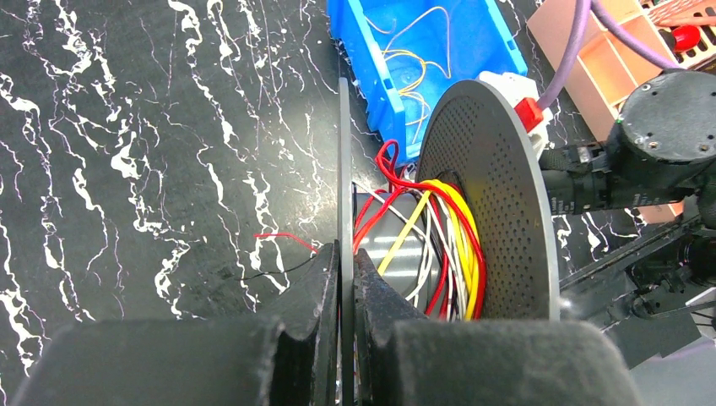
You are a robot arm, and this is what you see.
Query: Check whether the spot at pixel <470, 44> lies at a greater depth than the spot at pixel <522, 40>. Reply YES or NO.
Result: NO
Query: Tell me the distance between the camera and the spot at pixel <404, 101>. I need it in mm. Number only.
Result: 473
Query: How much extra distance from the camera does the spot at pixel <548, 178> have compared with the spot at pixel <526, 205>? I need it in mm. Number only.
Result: 162
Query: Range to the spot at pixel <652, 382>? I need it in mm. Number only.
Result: 446
